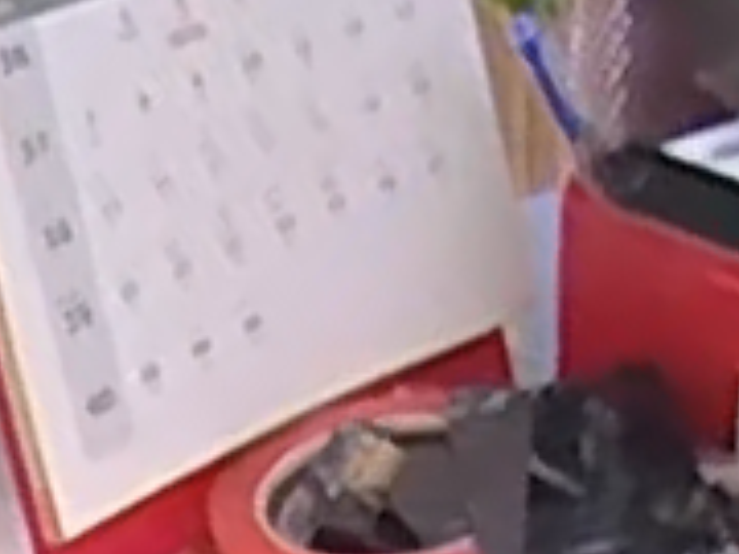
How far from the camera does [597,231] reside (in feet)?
2.498

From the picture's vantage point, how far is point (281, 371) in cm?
73.1

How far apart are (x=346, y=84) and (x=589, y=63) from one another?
0.550 feet

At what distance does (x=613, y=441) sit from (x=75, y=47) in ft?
0.766

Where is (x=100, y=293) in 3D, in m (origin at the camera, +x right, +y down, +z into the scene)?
(-0.075, 0.005, 0.685)

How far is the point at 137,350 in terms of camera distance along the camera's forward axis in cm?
69.4

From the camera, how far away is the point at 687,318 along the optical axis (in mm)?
735

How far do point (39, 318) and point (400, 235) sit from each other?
14.8cm

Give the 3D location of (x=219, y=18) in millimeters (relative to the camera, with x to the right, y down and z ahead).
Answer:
(-44, -76, 717)

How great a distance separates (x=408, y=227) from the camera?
2.551 feet

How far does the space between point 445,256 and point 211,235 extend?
104 mm

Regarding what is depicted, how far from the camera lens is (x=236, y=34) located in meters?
0.723

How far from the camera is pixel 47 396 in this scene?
669mm

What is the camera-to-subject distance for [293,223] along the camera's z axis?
0.738m

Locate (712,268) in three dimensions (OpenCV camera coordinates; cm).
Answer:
(10.0, -0.2, 71.8)

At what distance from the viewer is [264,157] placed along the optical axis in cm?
73.0
